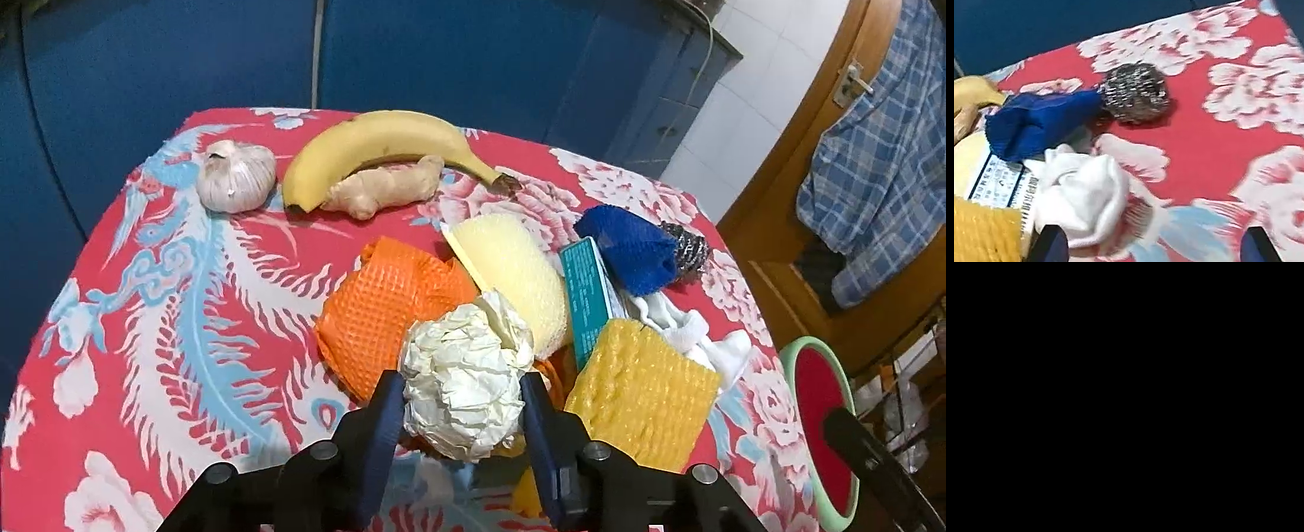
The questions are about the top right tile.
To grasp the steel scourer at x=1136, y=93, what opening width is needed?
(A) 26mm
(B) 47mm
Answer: B
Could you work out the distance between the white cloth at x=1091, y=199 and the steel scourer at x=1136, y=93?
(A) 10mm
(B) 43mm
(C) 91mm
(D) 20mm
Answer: C
